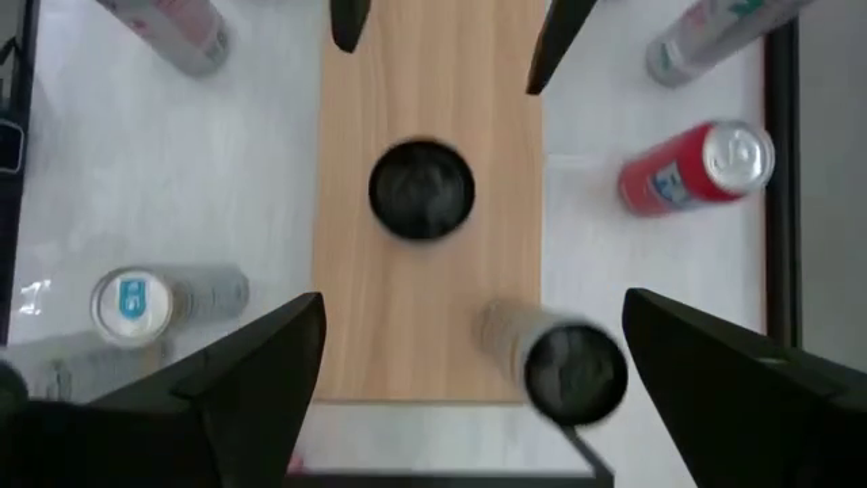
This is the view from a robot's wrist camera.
How much should the hand move in the plane normal to the approach direction to point right at the tall can located at (721, 25)? No need to be exact. Answer in a sentence.
=> The horizontal and vertical correction to target the tall can located at (721, 25) is 9 inches to the right and 4 inches up.
Depth of the black lid located at (423, 187) from the viewer? No need to be exact. Answer in a sentence.
=> Relative to the camera, the black lid located at (423, 187) sits at a depth of 9 inches.
With a tolerance of 1.3 inches, is the gripper pointed at the black lid located at (423, 187)? (Y/N)
=> Y
